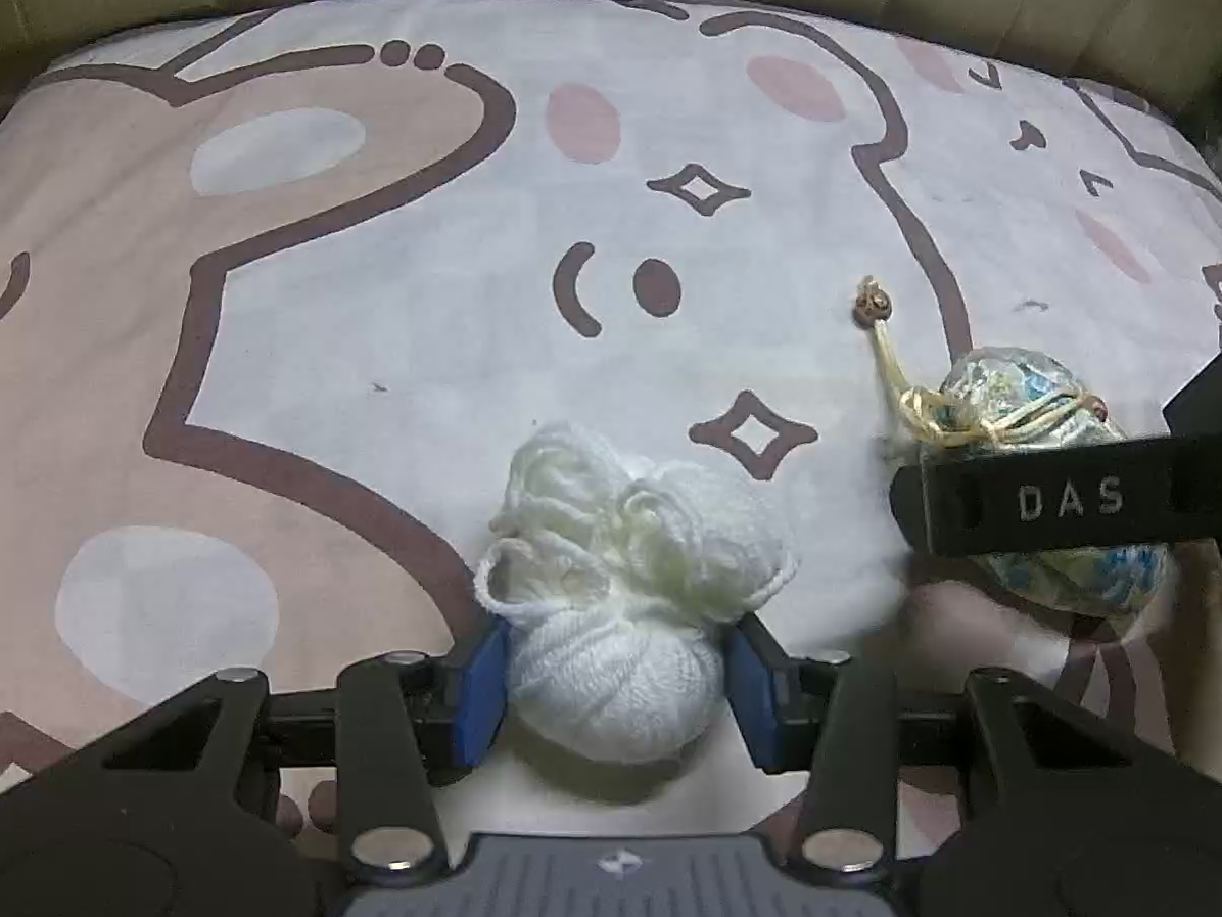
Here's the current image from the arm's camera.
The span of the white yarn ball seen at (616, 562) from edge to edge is 4.6 centimetres.
